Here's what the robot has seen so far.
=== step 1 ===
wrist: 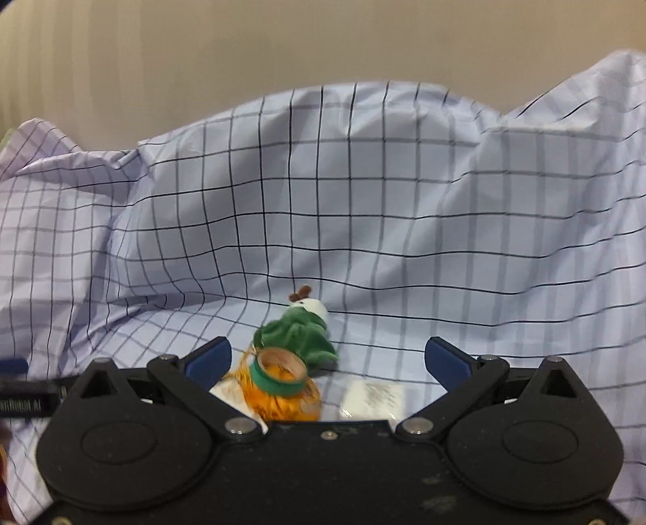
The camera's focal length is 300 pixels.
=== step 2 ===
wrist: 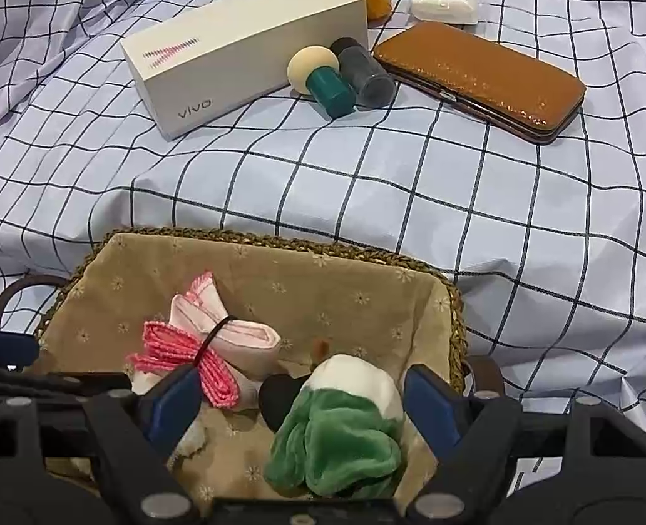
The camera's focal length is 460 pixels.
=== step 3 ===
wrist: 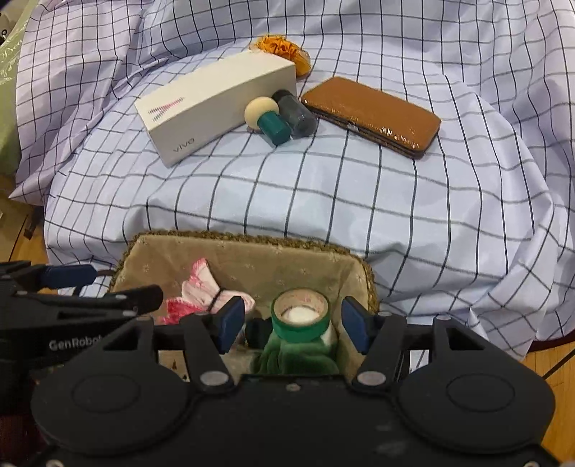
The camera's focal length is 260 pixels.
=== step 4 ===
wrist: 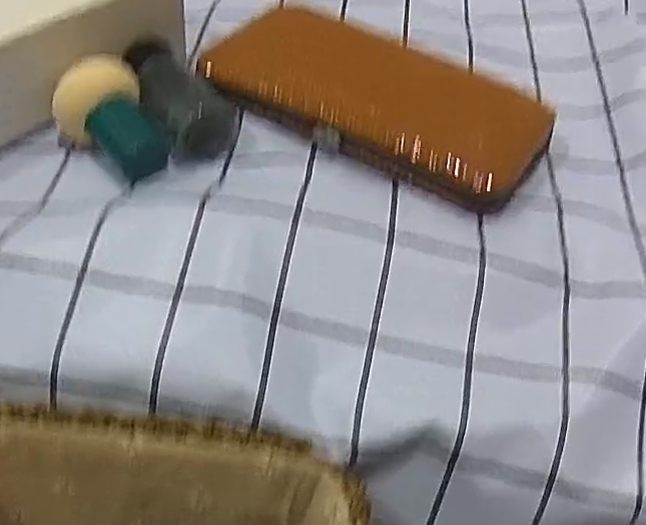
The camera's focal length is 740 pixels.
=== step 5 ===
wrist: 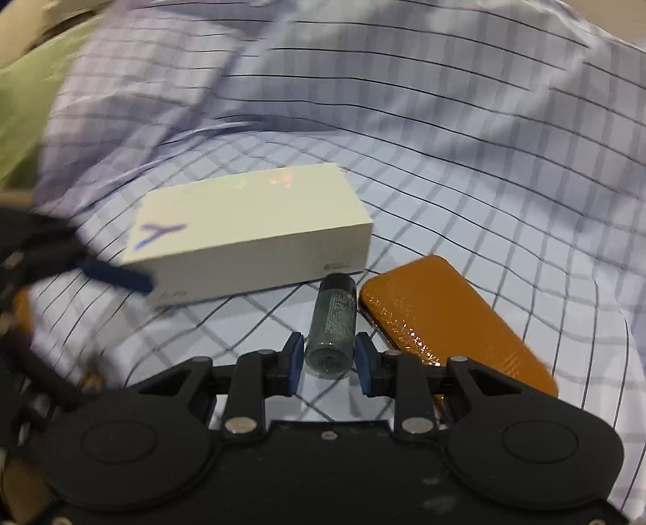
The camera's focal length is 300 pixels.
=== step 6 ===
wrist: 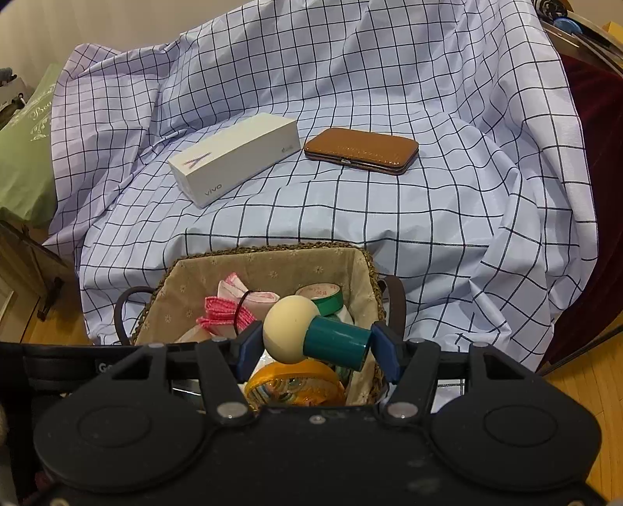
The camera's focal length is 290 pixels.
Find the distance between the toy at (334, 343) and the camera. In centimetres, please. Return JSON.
{"value_cm": 11.7}
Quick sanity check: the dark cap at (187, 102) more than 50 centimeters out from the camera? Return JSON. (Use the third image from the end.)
{"value": false}
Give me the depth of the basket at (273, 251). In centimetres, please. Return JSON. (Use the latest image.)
{"value_cm": 31.0}
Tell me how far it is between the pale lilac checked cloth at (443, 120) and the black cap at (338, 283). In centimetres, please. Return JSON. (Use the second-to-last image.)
{"value_cm": 27.1}
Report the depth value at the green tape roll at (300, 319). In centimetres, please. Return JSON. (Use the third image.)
{"value_cm": 20.5}
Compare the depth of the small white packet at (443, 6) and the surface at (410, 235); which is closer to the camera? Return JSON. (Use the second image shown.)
{"value": "surface at (410, 235)"}
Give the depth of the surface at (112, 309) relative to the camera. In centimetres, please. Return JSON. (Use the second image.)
{"value_cm": 29.7}
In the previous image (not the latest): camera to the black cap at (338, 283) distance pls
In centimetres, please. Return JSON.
{"value_cm": 20.5}
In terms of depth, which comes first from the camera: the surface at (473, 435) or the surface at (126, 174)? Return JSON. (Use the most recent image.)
{"value": "surface at (473, 435)"}
